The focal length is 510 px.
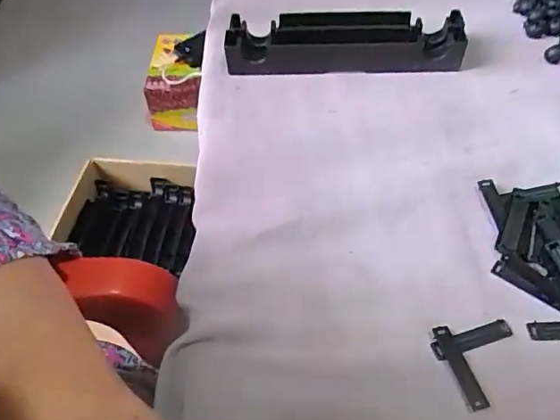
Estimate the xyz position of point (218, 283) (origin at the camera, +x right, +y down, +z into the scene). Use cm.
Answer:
(-3.7, 4.4, 30.9)

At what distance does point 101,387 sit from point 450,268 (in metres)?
0.21

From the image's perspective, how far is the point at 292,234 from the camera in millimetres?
326

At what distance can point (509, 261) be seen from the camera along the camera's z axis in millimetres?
309

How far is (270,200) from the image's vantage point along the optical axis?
345 millimetres

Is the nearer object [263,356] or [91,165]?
[263,356]

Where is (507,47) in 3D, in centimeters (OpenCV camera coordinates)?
(21.1, -15.0, 46.1)

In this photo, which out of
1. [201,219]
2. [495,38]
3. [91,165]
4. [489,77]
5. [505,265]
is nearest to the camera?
[505,265]

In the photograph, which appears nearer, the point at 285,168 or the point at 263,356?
the point at 263,356

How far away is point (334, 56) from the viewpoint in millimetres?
420

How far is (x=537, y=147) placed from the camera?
359 millimetres

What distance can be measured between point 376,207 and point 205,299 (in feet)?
0.42

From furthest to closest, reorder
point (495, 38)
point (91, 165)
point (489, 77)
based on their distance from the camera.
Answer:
point (91, 165) > point (495, 38) > point (489, 77)

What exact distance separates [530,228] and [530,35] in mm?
238

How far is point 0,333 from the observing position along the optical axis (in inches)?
9.33

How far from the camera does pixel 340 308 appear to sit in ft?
0.97

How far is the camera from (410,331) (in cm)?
28.7

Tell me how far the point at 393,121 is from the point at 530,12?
212 mm

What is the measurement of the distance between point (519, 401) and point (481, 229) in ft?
0.35

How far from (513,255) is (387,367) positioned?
0.11 meters

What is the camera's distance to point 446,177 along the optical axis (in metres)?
0.35

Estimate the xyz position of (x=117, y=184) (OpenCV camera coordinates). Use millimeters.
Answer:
(-276, -44, 869)

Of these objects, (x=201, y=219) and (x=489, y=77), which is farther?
(x=489, y=77)
